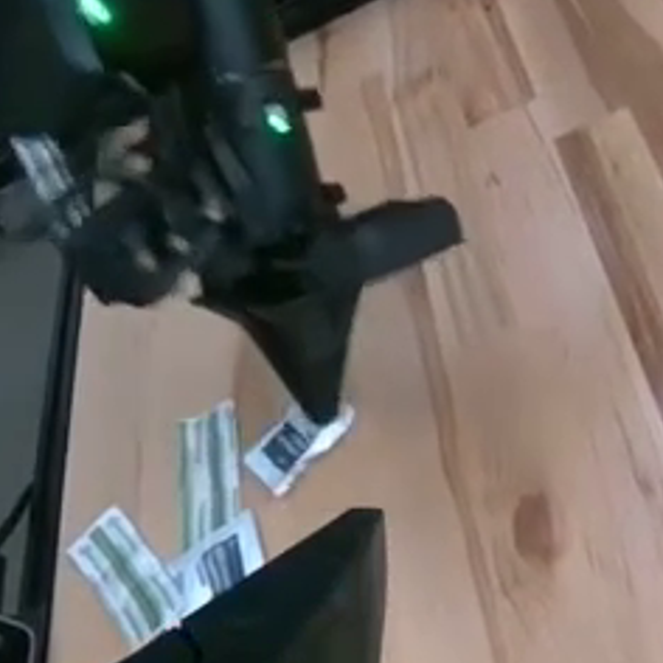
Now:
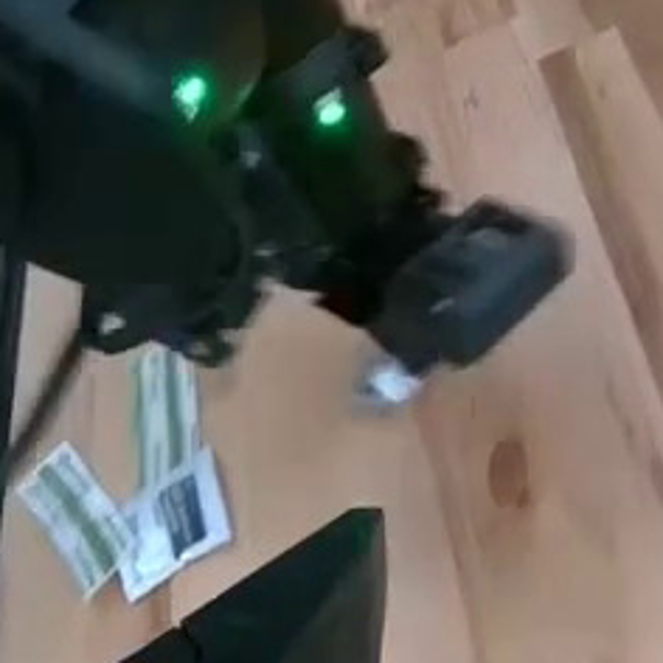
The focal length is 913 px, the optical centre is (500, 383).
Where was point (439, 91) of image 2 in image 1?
[461, 168]
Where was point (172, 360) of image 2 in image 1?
[215, 428]
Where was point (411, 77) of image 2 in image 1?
[434, 154]
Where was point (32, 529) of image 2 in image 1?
[83, 589]
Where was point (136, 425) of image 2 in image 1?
[181, 489]
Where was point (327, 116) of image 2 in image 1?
moved
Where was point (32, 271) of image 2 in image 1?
[80, 342]
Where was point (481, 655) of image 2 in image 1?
out of view
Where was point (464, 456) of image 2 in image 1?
[491, 514]
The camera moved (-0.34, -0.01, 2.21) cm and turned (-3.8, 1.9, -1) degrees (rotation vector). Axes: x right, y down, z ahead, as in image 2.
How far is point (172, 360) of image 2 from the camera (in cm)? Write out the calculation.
Match in image 1: (215, 428)
Lens distortion: small
With the camera's turn undone = (215, 428) rotated by (3.8, -1.9, 1) degrees = (181, 362)
Parallax in x = 181 - 172 = 9 px, too small to triangulate
Depth by eye ≈ 45.0 cm
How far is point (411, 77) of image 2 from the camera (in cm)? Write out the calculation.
Match in image 1: (434, 154)
Lens distortion: small
With the camera's turn undone = (434, 154) rotated by (3.8, -1.9, 1) degrees = (407, 86)
Parallax in y = 86 - 77 = 9 px, too small to triangulate
Depth by eye ≈ 49.6 cm
